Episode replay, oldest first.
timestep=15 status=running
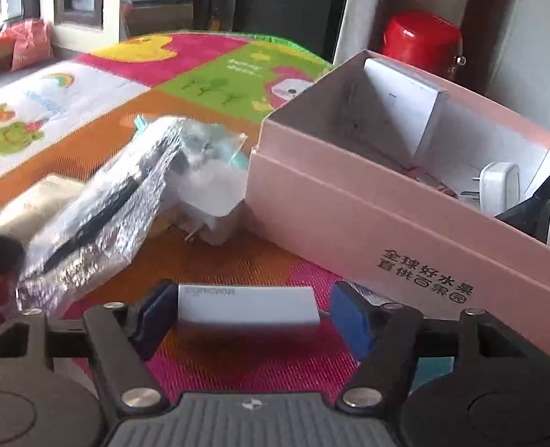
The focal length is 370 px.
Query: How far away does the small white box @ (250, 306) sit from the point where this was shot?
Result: ~13 centimeters.
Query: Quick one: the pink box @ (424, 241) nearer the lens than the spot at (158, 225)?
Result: Yes.
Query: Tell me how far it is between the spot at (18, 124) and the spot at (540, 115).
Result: ~175 centimeters.
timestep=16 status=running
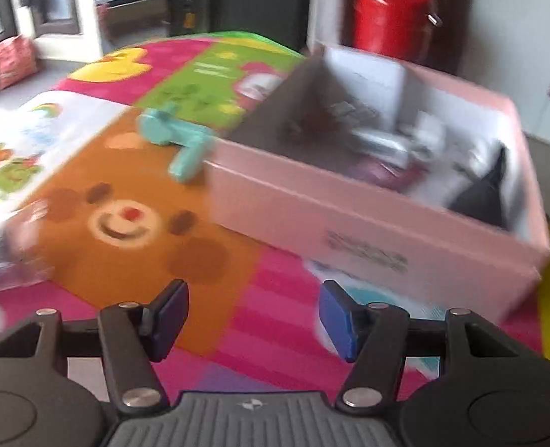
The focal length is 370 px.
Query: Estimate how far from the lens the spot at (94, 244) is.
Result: ~23 centimeters.
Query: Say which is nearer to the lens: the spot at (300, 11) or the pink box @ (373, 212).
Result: The pink box @ (373, 212).
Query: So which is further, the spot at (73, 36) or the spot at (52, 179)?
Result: The spot at (73, 36).
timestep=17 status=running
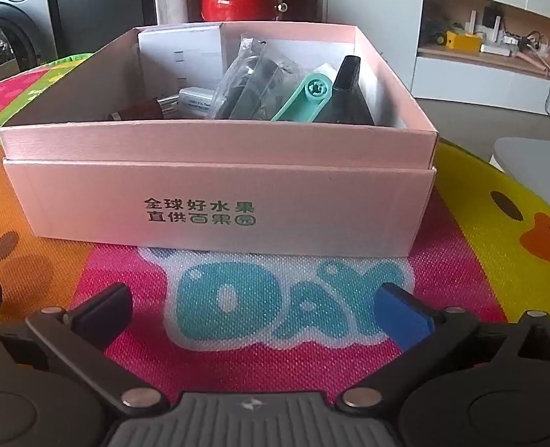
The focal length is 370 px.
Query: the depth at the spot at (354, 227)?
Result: ~16 centimeters.
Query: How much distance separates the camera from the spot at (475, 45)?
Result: ~156 centimeters.
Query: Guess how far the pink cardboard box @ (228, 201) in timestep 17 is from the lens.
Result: ~16 centimeters.
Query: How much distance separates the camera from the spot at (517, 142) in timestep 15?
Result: ~28 centimeters.
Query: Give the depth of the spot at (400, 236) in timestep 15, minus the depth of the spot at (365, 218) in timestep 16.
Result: -3 centimeters.
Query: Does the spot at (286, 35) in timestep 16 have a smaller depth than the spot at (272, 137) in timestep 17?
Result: No.
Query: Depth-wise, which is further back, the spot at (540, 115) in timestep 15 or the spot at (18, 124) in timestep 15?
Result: The spot at (540, 115) in timestep 15.
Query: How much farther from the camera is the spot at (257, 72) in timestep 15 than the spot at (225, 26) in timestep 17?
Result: 11 centimeters.
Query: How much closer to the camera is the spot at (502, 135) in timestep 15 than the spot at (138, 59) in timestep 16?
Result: 16 centimeters.
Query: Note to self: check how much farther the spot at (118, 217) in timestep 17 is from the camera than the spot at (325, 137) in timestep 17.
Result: ~3 centimeters.
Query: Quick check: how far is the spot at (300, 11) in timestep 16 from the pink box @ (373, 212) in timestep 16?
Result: ~114 centimeters.
